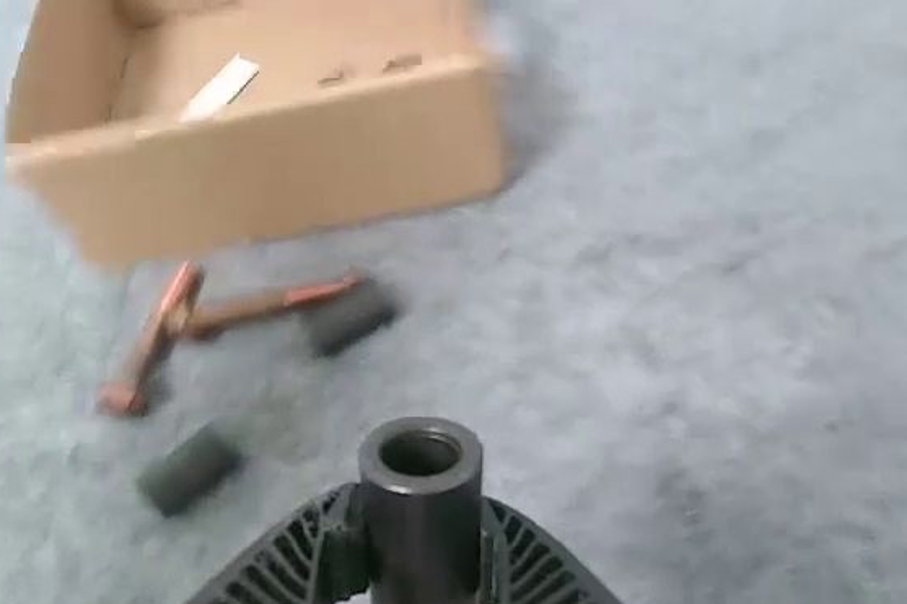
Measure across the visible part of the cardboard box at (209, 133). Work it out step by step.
True span ≈ 19.5 cm
Endpoints: (7, 133), (500, 133)
Span in pixels = 500 − 7 = 493 px
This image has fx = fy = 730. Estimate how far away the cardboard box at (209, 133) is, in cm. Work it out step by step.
Depth = focal length × true span ÷ span in pixels = 730 × 19.5 ÷ 493 = 28.9 cm
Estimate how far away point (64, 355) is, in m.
0.31
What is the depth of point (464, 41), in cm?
37.4
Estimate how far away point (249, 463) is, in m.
0.27
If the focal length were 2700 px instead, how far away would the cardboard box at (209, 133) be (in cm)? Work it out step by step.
Depth = focal length × true span ÷ span in pixels = 2700 × 19.5 ÷ 493 = 106.8 cm
